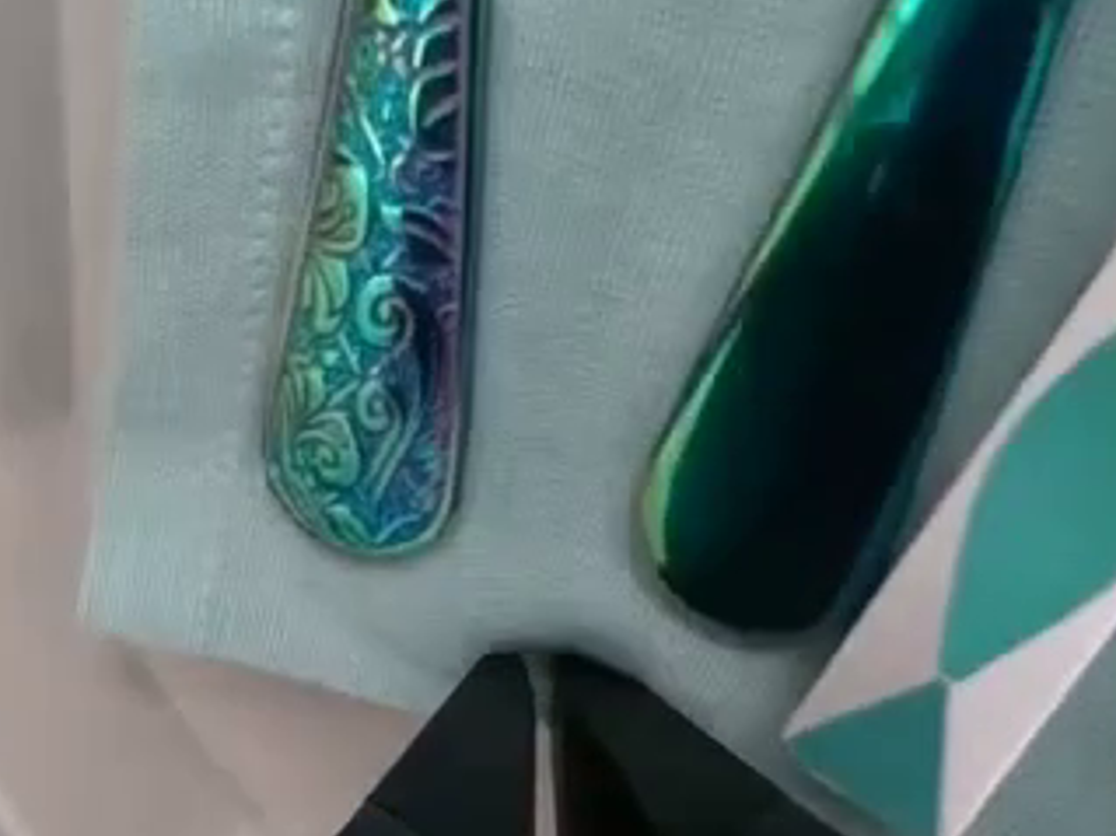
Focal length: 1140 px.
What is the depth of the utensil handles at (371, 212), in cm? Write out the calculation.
Physical size ≈ 1.3 cm
Endpoints: (313, 210), (470, 217)
Apparent size = sqrt((470 - 313)^2 + (217 - 210)^2) = 157 px
Depth = focal length * physical size / apparent size = 1140 * 1.3 / 157 = 9.4 cm
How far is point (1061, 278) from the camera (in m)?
0.07
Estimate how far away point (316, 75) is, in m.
0.09
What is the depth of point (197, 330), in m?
0.10
